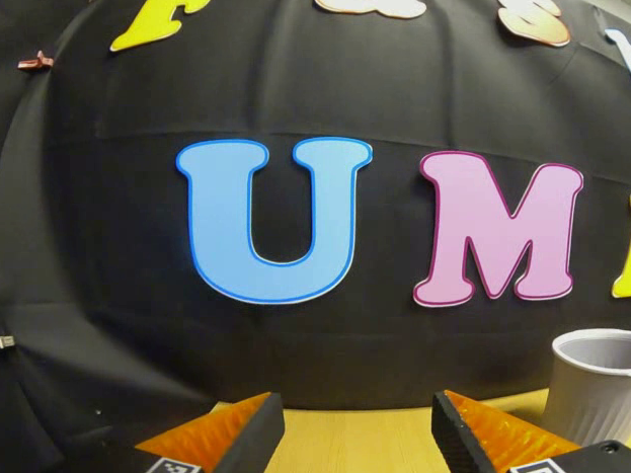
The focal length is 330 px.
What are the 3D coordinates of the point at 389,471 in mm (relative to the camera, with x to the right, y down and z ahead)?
(105, 437, 387)

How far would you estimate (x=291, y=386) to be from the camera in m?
0.56

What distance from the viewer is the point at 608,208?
453 millimetres

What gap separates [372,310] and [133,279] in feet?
1.50

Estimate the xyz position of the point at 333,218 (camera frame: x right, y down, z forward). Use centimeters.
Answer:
(2.7, -3.1, 48.8)

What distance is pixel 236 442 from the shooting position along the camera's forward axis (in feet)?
0.29

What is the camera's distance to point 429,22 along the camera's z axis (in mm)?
443

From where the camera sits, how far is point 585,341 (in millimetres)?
399

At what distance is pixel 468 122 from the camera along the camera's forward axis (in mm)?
462

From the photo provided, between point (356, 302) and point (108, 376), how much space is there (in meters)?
0.59

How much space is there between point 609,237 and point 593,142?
228mm

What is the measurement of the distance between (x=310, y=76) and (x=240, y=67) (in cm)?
12.8

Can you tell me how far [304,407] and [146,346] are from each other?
0.36 m

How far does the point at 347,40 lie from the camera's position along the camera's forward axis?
0.46 metres

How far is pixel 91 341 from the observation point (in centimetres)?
56.3

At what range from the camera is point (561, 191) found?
0.46 m

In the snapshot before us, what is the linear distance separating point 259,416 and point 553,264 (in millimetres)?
585

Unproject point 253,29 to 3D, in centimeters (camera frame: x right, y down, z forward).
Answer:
(-12.9, -42.9, 47.4)
